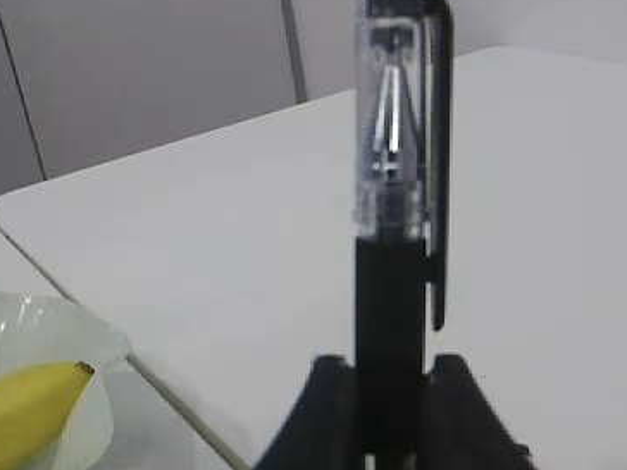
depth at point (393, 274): 109 millimeters
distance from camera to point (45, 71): 1279 millimeters
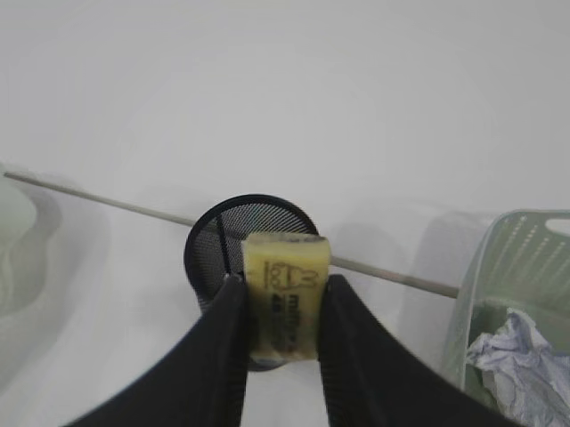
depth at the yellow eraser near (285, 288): 109 millimeters
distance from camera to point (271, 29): 593 millimeters
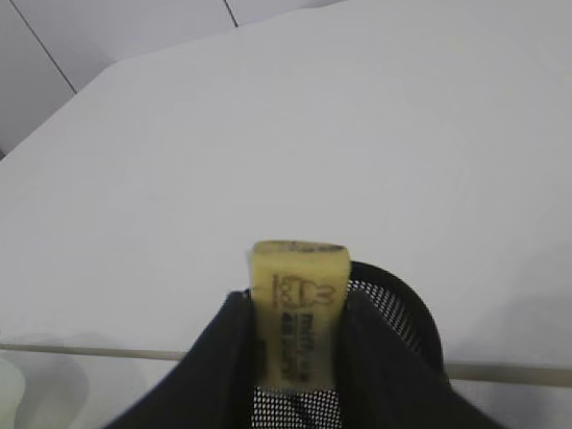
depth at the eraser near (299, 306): 107 millimeters
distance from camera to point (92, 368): 350 millimeters
